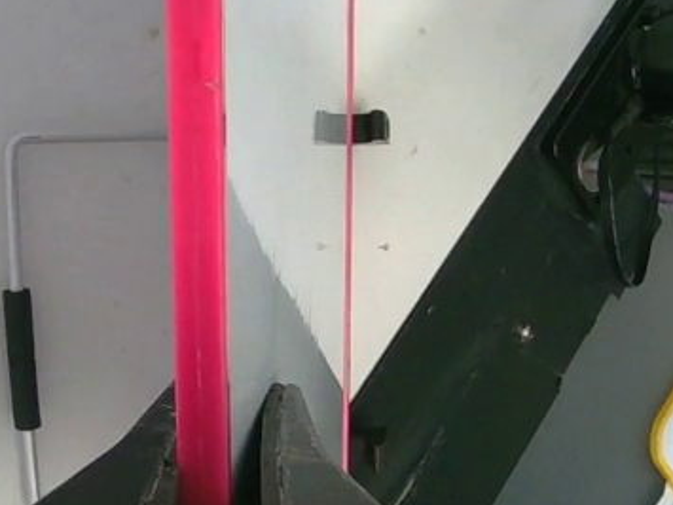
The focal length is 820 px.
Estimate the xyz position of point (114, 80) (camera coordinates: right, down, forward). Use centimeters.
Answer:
(-8.7, -6.6, 31.7)

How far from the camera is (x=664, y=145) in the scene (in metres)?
0.541

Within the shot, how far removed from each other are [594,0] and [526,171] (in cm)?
10.8

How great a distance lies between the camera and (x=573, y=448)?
20.88 inches

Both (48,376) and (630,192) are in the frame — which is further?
(630,192)

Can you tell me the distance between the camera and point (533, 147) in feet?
1.552

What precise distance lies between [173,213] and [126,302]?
0.244 metres

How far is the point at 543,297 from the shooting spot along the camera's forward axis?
0.491m

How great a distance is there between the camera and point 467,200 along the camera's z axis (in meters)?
0.446

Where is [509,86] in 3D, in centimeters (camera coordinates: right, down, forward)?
(9.1, -8.8, 45.6)

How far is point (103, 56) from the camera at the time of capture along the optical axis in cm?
31.3

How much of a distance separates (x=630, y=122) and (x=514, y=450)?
20.8cm

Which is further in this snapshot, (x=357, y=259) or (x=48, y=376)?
(x=357, y=259)

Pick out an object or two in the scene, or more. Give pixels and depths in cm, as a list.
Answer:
- black grip (23, 359): 30.0 cm

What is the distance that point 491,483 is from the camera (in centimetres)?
48.4

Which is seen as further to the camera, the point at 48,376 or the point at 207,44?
the point at 48,376

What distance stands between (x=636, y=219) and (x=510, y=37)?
6.16 inches

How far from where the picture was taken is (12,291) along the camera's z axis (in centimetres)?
29.8
